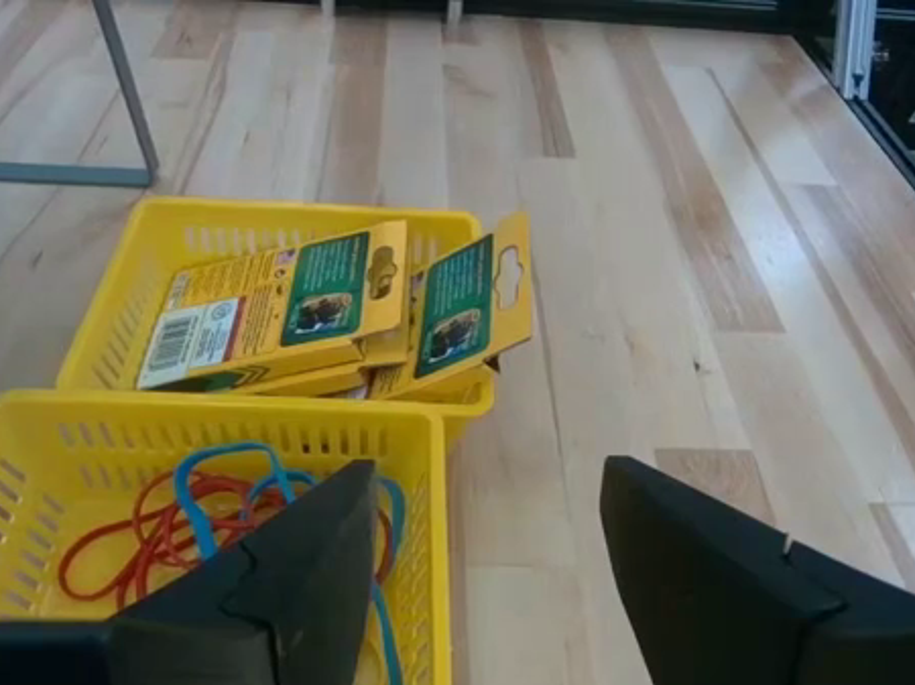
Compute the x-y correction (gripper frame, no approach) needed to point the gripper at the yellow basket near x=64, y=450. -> 5.7 inches left; 2.0 inches down.
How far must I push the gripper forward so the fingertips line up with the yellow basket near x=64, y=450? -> 4.5 inches.
